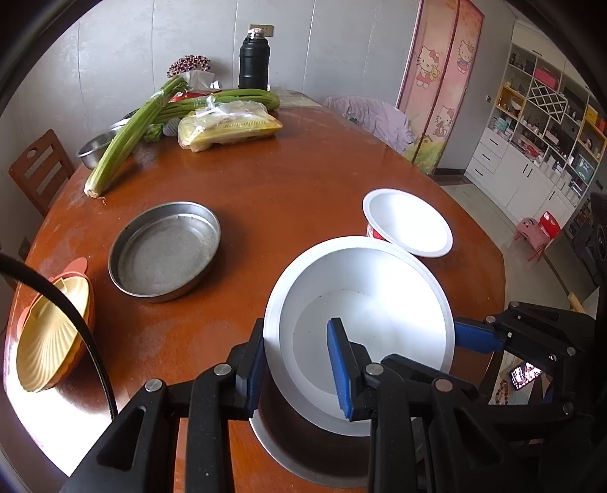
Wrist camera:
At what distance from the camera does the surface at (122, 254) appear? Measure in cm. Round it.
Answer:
Its depth is about 22 cm.
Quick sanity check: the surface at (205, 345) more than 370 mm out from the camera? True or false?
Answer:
False.
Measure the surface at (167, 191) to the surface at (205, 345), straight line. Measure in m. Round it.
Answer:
0.26 m or so.
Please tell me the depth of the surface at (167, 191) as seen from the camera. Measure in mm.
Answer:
Close to 309 mm.
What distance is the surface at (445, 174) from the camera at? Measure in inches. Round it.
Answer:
The surface at (445, 174) sits about 88 in away.
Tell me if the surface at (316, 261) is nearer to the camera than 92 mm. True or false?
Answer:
False.
